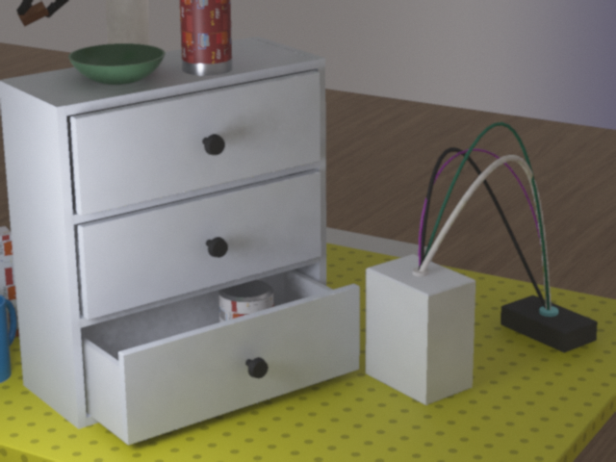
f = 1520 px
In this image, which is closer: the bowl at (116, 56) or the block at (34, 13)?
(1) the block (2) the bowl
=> 2
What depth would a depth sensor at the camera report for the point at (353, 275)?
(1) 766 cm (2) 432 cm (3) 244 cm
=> 3
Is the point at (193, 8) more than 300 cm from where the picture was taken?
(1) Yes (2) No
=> 2
